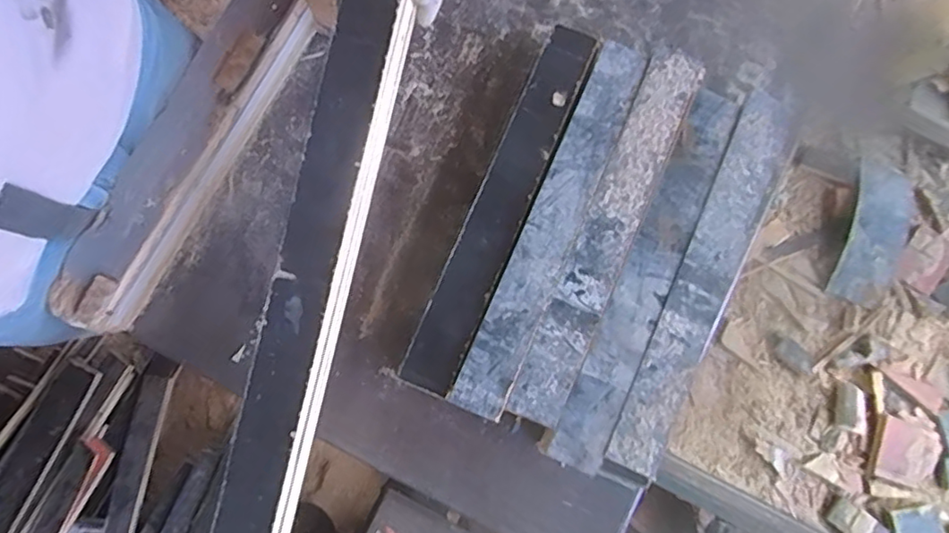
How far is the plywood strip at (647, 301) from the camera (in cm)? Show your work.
Endpoints: (722, 96), (569, 464)
Physical size ≈ 36.4 cm
Size in the image = √((722 − 569)² + (464 − 96)²) = 399 px
Focal length ≈ 600 px
Depth = focal length × physical size / size in the image = 600 × 36.4 / 399 = 54.7 cm
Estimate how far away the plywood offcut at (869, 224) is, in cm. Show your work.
Endpoints: (891, 166), (854, 303)
Physical size ≈ 16.0 cm
Size in the image = √((891 − 854)² + (303 − 166)²) = 142 px
Depth = focal length × physical size / size in the image = 600 × 16.0 / 142 = 67.6 cm
